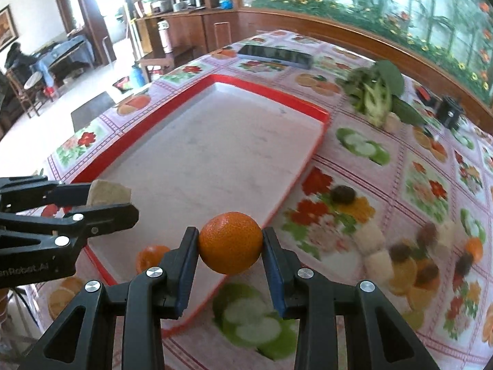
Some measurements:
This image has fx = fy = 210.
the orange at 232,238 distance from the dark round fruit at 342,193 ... 14.1 centimeters
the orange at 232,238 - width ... 3.4 centimeters
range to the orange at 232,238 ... 10.0 centimeters
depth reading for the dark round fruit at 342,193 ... 18.5 centimeters
